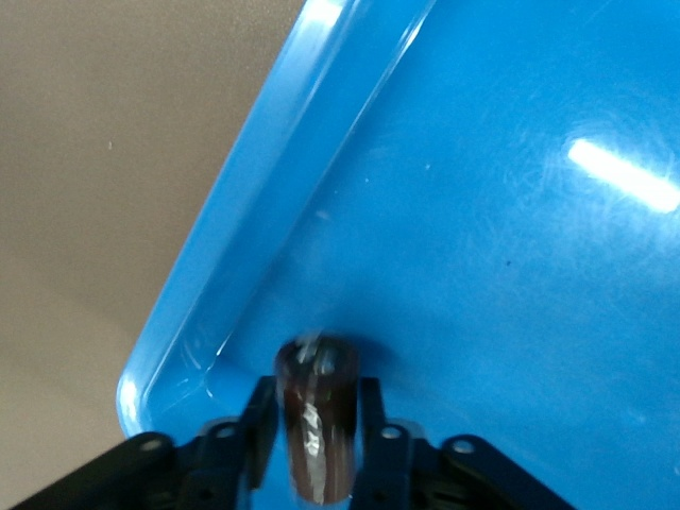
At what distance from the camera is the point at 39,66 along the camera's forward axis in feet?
0.536

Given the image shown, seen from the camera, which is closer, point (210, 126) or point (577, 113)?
point (577, 113)

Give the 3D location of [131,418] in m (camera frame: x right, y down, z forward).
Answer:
(-0.084, 0.063, 0.162)

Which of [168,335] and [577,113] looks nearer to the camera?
[577,113]

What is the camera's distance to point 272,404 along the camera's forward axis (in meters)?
0.151

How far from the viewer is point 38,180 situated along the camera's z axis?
18.0 centimetres

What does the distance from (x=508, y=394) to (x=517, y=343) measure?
0.022 m

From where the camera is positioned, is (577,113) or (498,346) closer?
(577,113)

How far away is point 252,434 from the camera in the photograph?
4.88 inches

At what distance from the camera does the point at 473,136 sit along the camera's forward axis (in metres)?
0.132

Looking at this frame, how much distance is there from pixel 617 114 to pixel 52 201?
22.0cm

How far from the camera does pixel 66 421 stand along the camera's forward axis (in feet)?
0.724

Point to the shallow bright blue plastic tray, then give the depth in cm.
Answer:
[266, 191], 12.6 cm

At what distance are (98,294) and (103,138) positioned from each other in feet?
0.235

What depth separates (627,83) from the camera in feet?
0.391

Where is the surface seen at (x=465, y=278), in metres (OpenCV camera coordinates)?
(0.043, 0.007, 0.146)

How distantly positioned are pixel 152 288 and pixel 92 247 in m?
0.033

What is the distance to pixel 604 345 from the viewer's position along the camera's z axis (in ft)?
0.468

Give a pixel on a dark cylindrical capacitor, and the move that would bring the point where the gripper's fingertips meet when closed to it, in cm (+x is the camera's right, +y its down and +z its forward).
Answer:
(316, 431), offset (0.1, -0.7, -3.2)
